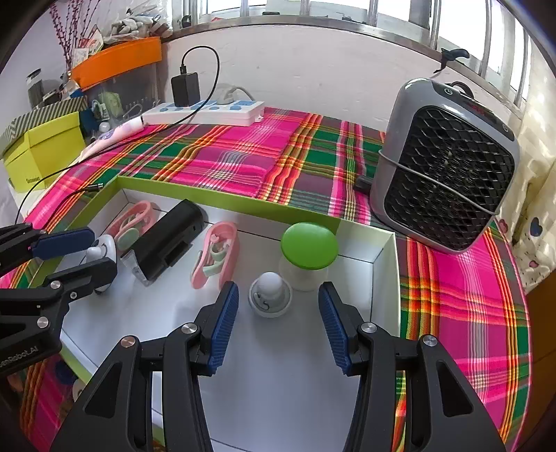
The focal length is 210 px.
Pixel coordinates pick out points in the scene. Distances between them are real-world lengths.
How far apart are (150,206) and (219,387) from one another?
0.472 ft

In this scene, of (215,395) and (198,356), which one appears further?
(215,395)

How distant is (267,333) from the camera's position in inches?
4.51

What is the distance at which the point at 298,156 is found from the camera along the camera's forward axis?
0.810 feet

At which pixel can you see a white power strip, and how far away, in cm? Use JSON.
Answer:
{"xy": [205, 111], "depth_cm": 30.3}

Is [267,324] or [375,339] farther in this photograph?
[267,324]

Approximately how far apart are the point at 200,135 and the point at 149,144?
0.09 meters

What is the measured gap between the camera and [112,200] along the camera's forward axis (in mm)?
159

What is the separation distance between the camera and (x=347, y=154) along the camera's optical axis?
0.855ft

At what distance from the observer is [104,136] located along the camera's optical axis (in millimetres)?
272

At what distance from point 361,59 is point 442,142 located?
0.36 m

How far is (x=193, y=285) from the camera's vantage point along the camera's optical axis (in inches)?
4.80

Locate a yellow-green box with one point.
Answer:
[42,150]

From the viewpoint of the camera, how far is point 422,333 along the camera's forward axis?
0.362 ft

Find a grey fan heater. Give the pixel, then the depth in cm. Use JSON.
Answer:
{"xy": [448, 167], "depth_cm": 10.7}

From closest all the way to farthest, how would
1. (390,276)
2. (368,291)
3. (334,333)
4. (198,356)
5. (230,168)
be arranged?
(198,356) → (334,333) → (390,276) → (368,291) → (230,168)

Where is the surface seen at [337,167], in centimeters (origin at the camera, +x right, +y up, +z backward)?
(7.1, 7.6, -23.4)

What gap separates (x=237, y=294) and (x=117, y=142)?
386mm

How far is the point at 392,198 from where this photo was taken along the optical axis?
14.6 centimetres

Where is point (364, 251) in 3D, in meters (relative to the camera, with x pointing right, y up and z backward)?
(0.061, -0.013, -0.139)
